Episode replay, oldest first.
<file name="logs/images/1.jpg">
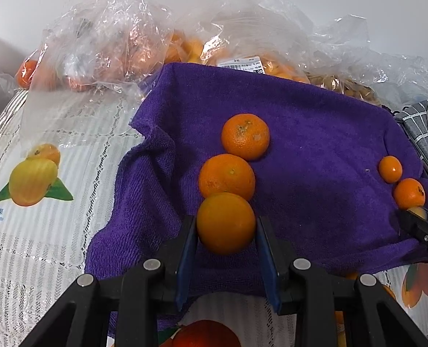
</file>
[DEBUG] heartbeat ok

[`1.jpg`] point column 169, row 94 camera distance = 191 millimetres
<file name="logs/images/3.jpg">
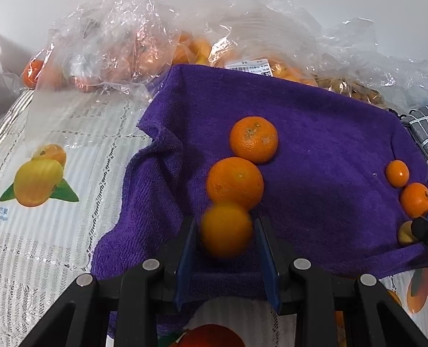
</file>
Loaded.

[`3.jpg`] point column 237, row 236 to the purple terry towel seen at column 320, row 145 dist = 162 millimetres
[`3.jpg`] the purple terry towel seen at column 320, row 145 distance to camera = 222 millimetres
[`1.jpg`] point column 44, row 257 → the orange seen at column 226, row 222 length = 133 millimetres
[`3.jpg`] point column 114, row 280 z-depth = 75 millimetres
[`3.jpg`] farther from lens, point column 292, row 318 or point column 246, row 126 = point column 246, row 126
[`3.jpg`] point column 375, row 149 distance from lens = 241 millimetres
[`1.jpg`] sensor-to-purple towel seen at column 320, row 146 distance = 224 millimetres
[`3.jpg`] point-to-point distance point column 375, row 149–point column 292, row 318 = 240 millimetres
